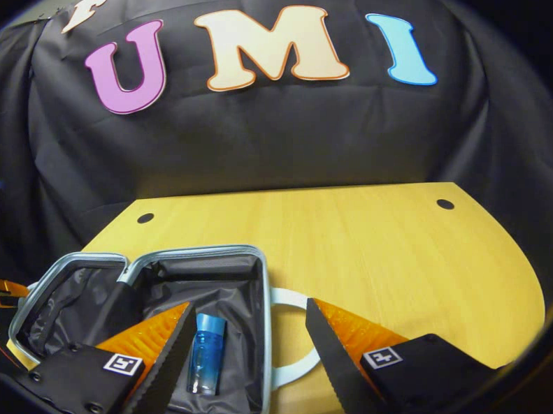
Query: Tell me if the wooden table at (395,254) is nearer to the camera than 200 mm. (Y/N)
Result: N
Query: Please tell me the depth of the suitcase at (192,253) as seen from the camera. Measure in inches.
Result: 13.5 in or so.
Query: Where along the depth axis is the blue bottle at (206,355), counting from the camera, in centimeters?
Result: It's roughly 21.6 cm from the lens.
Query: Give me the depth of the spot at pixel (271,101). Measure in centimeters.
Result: The depth is 53.9 cm.
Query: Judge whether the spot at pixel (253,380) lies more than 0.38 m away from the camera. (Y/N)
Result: N
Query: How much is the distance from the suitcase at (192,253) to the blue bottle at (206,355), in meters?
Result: That's roughly 0.190 m.
